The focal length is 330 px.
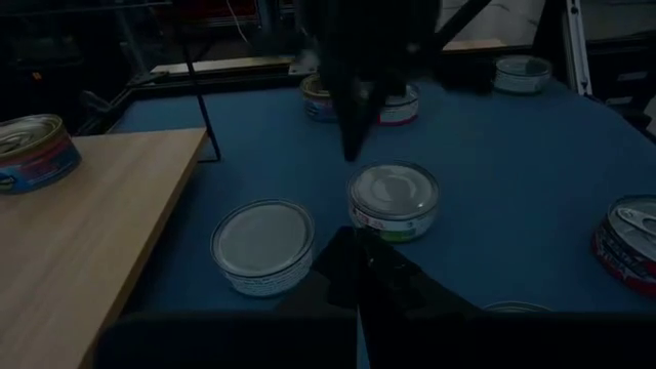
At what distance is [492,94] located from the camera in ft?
1.672

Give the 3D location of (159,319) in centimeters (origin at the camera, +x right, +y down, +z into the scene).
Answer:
(-1.8, 1.4, 3.5)

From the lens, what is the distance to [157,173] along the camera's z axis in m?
0.330

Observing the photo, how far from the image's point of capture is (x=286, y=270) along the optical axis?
24.9 cm

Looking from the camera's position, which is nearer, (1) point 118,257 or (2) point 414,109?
(1) point 118,257

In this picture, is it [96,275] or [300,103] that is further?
[300,103]

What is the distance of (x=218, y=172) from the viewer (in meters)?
0.399

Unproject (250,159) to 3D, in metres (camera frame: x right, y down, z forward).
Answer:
(-0.100, -0.036, 0.416)

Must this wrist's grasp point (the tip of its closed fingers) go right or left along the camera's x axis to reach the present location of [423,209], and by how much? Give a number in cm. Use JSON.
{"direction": "right", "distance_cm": 6.8}

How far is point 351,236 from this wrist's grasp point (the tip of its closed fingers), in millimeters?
13

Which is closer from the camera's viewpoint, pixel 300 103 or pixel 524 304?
pixel 524 304

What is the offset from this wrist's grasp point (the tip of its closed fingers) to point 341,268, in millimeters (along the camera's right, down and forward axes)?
(-7, -1, -34)

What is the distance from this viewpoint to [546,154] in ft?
1.261

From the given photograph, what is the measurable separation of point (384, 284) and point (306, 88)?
43.9 centimetres

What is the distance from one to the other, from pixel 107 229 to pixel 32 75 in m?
2.162

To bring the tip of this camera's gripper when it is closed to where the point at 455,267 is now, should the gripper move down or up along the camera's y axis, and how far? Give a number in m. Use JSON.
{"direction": "down", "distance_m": 0.046}

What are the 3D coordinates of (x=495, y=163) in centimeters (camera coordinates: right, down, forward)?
(18.9, -2.8, 37.7)

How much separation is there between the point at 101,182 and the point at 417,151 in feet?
1.128

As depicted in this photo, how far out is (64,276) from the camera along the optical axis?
0.779ft

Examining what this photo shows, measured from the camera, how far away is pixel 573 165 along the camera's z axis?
1.196 ft

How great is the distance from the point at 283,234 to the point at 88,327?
14.0cm

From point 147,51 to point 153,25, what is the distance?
30.5 centimetres

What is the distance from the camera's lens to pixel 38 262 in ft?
0.817

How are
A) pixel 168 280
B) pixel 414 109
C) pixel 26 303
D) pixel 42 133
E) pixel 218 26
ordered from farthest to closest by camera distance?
1. pixel 218 26
2. pixel 414 109
3. pixel 42 133
4. pixel 168 280
5. pixel 26 303

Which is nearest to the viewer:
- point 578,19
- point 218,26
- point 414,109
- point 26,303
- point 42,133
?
point 26,303

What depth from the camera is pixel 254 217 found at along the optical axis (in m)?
0.289

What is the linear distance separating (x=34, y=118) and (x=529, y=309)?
0.502 m
